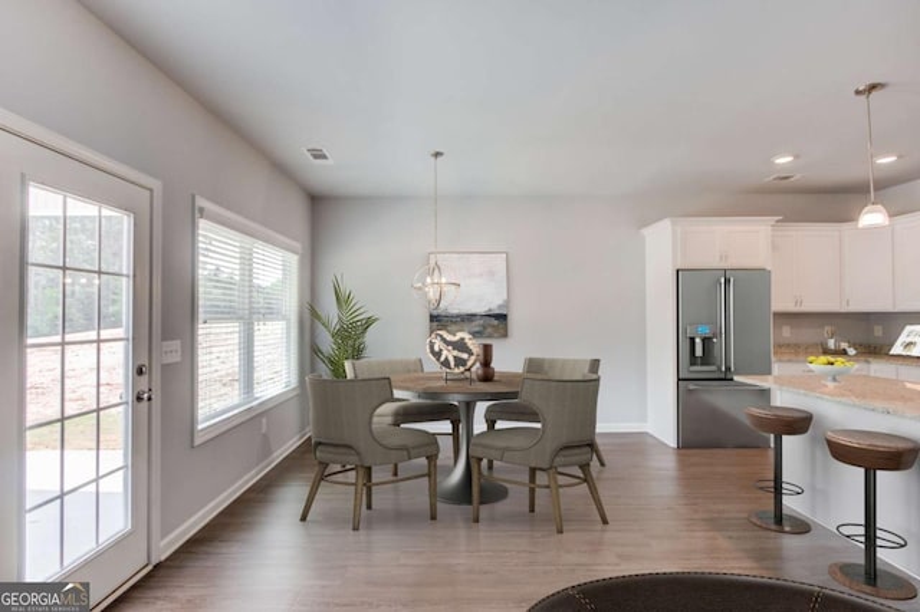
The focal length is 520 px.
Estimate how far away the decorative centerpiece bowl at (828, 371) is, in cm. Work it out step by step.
Endpoints: (807, 366), (854, 367)
Physical size: about 27.7 cm
Size in pixels = sqrt((854 - 807)^2 + (367 - 366)^2) = 47 px
Depth = focal length * physical size / size in pixels = 520 * 27.7 / 47 = 306.5 cm
